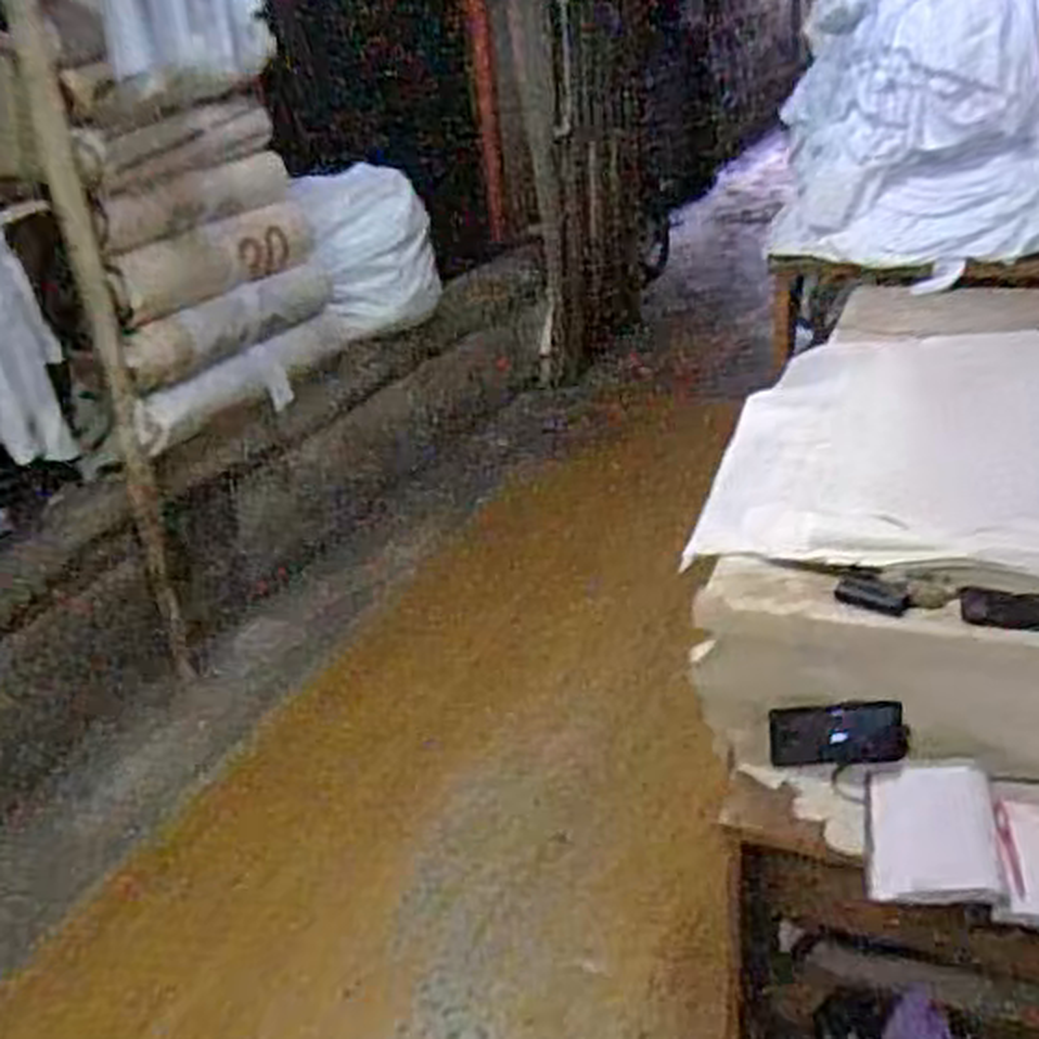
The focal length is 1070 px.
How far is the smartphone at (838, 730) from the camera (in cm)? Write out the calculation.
Edges: (768, 739), (908, 729)
Physical size across the line of sight: about 18.1 cm
Size in the image = sqrt((908 - 768)^2 + (739 - 729)^2) = 140 px
Depth = focal length * physical size / size in the image = 1070 * 18.1 / 140 = 138.3 cm
